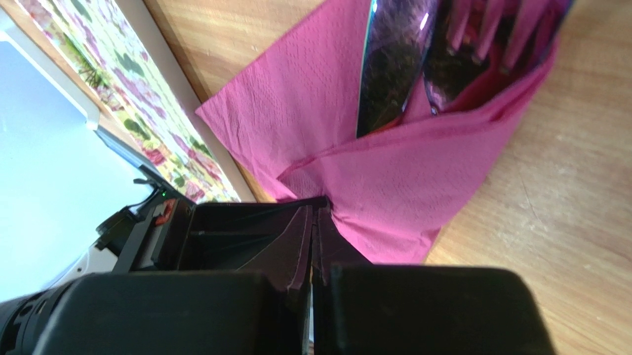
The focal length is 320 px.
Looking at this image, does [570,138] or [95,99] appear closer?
[570,138]

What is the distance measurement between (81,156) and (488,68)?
869 millimetres

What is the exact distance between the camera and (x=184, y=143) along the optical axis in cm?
30.7

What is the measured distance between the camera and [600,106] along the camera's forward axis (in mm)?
76

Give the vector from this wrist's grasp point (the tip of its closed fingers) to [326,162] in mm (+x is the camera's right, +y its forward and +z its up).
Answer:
(8, 14, 24)

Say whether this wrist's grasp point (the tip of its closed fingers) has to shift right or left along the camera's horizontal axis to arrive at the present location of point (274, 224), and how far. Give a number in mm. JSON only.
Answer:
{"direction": "left", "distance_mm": 21}

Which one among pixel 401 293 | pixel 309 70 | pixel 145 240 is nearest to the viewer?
pixel 401 293

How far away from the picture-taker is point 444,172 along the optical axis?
4.66 inches

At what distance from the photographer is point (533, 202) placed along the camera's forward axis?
107 millimetres

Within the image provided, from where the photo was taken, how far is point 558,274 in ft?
0.41

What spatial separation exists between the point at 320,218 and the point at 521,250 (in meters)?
0.08

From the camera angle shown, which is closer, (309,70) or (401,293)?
(401,293)

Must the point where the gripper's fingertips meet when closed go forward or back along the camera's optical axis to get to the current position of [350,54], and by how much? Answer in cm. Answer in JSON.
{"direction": "back", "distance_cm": 3.6}

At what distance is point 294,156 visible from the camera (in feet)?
0.60

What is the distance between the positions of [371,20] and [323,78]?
0.04m

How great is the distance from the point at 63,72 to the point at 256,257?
553 mm

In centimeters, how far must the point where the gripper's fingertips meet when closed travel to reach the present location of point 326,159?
3.0

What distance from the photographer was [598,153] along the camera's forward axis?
0.08 metres

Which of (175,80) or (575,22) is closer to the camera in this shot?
(575,22)

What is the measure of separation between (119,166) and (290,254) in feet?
2.83

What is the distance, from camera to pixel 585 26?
0.07 m

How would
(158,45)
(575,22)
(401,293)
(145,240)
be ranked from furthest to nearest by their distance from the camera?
(158,45), (145,240), (575,22), (401,293)

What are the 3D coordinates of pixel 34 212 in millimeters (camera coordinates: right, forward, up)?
(-612, 694, -80)

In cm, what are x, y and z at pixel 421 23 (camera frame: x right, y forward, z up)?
(3.0, 8.8, 4.2)

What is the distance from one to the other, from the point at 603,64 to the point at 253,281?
0.289ft

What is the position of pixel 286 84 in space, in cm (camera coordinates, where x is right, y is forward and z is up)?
(-1.2, 14.6, 4.2)

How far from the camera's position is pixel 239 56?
15.7 cm
